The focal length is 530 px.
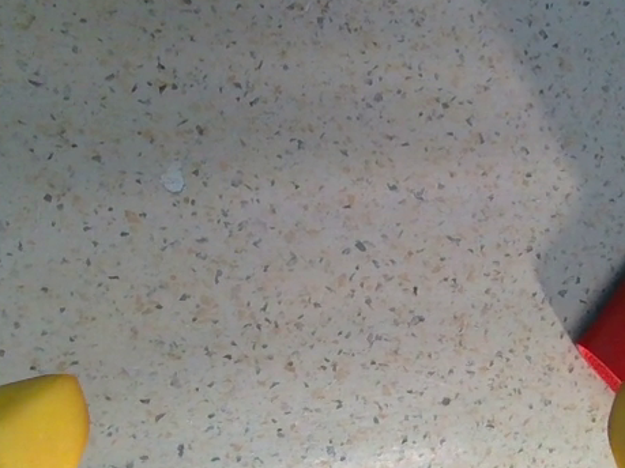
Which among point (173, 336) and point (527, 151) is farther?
point (527, 151)

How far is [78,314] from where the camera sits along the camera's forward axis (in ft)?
0.59

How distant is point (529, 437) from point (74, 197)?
206mm

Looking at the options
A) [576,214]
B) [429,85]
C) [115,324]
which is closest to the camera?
[115,324]

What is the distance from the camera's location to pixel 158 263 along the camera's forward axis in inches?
7.34

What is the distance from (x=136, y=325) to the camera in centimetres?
18.5

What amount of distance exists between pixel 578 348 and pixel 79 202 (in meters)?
0.21

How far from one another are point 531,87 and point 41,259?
0.660 ft

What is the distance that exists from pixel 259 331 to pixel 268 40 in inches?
4.20

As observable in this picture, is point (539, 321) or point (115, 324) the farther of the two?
point (539, 321)

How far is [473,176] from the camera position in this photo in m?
0.22

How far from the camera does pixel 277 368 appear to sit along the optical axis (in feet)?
0.65

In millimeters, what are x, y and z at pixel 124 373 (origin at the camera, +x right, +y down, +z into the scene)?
(-64, 47, 185)

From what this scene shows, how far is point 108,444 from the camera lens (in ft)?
0.61

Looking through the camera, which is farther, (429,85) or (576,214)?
(576,214)

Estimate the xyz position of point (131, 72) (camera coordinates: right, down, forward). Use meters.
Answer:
(-0.062, -0.055, 0.181)

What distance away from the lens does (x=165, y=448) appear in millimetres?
190

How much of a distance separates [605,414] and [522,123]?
13.9cm

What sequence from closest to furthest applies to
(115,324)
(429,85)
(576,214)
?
(115,324), (429,85), (576,214)

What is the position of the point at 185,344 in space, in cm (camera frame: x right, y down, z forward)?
(-4.4, 3.9, 19.0)

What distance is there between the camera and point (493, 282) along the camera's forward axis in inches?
8.67

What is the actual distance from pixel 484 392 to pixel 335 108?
13.2 cm

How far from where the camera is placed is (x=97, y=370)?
18.3cm
